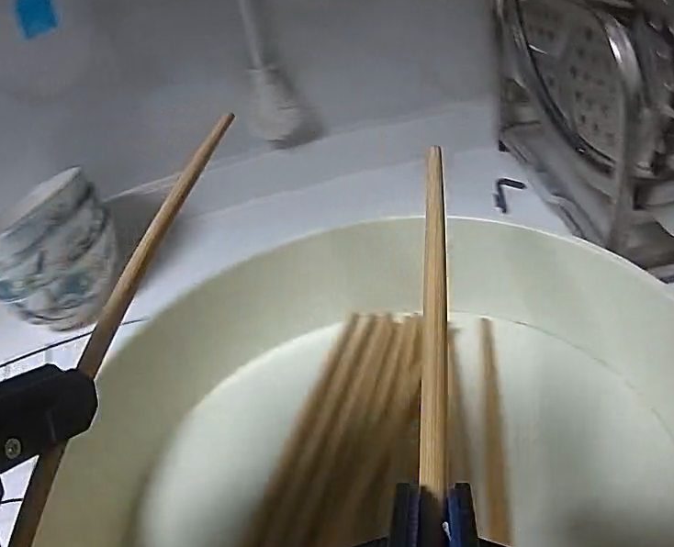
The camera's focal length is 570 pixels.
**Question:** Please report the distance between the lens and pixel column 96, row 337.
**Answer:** 16.4cm

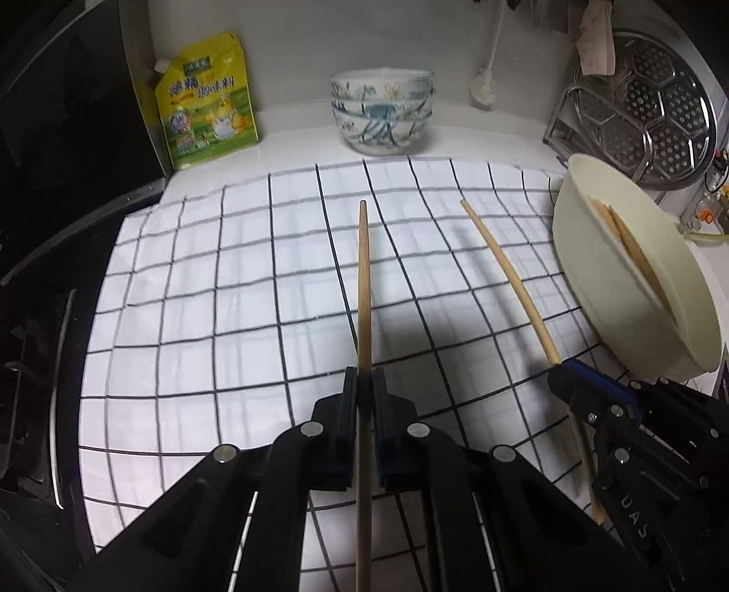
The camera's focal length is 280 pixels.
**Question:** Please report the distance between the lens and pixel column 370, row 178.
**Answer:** 24.7cm

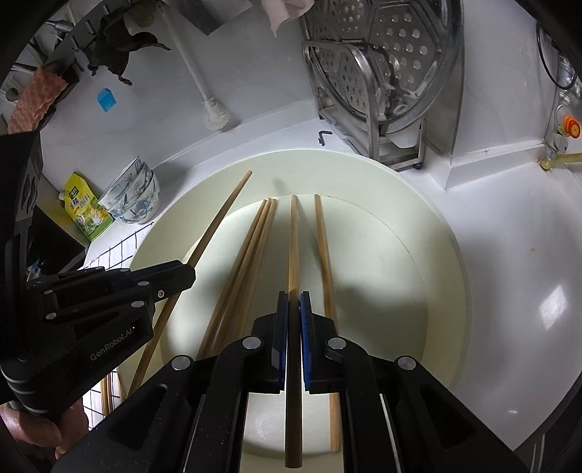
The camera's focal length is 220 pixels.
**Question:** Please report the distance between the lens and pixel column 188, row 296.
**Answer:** 21.5cm

